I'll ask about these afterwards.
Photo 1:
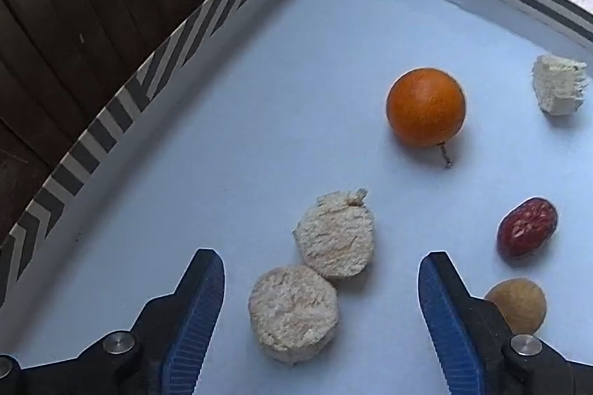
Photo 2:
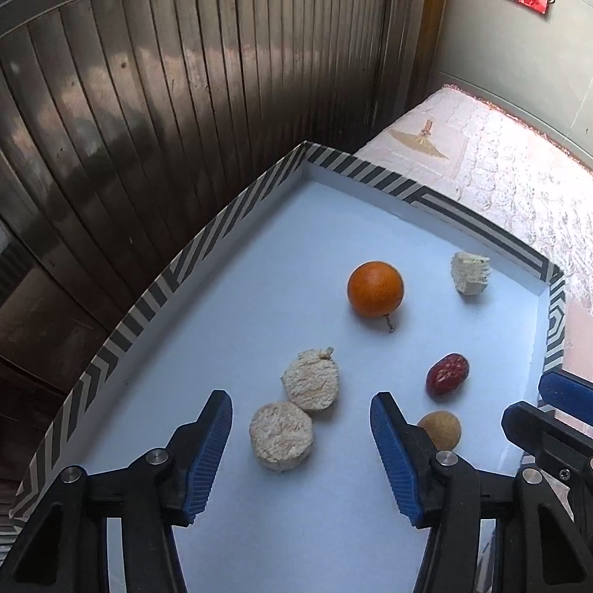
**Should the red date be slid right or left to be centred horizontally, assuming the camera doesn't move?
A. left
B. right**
A

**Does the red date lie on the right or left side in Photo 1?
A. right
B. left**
A

